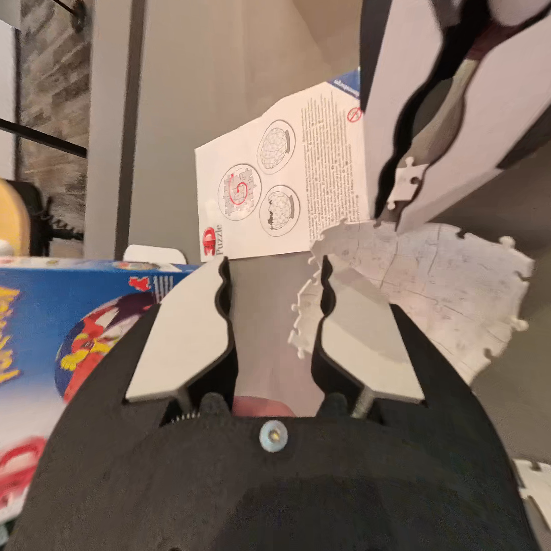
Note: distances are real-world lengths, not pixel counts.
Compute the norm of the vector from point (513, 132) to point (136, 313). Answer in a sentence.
Measured point to point, point (513, 132) and point (136, 313) are 258 millimeters apart.

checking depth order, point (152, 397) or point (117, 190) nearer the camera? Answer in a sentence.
In the comparison between point (152, 397) and point (117, 190), the closer to the camera is point (152, 397).

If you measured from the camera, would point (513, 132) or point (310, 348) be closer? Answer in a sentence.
Point (513, 132) and point (310, 348) differ in depth, and the closer of them is point (513, 132).

